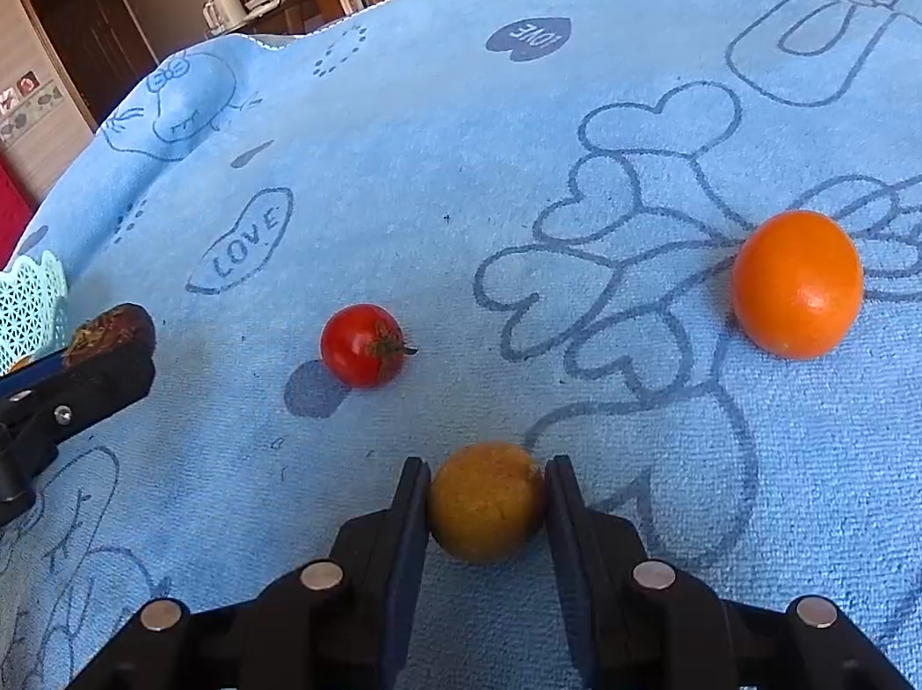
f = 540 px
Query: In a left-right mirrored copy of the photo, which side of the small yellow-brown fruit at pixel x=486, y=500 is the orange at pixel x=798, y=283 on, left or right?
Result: left
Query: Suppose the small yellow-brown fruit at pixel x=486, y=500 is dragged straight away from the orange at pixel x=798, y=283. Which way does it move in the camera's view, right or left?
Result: left
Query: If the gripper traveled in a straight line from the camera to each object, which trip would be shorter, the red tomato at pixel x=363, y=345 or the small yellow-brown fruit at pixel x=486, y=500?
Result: the small yellow-brown fruit
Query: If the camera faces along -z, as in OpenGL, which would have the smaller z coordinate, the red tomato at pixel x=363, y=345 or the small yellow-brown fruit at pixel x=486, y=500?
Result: the red tomato
